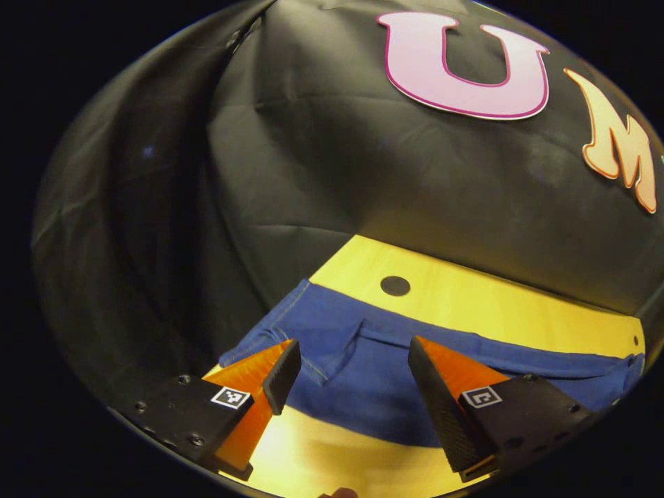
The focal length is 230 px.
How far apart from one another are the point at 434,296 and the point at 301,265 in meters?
0.38

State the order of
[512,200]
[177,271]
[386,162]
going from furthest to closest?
1. [177,271]
2. [386,162]
3. [512,200]

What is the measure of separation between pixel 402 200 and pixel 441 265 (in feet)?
0.58

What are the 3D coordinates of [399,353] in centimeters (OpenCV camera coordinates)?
(8.3, 15.3, 24.5)

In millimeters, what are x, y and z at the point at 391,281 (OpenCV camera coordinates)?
(108, 67, 388)

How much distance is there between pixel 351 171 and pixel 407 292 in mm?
291

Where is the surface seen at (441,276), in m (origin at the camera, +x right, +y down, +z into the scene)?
(0.215, 0.061, 0.395)

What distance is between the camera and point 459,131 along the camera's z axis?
0.900 ft

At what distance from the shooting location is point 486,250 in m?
0.37

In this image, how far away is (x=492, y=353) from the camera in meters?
0.22

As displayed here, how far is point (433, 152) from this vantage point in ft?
1.06

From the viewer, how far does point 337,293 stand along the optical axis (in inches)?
13.65

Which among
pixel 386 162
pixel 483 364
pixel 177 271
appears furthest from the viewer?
pixel 177 271

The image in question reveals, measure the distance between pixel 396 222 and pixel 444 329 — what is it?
0.27 meters

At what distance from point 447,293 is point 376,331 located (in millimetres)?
170

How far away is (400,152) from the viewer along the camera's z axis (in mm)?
355

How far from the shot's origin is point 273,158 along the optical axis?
48.8 centimetres

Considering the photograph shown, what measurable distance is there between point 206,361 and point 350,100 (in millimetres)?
922

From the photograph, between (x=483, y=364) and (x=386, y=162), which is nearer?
(x=483, y=364)

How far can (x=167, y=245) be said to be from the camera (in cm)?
44.8

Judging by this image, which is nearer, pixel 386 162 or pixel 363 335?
pixel 363 335

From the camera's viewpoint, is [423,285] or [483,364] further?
[423,285]

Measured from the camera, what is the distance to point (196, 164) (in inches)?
18.31
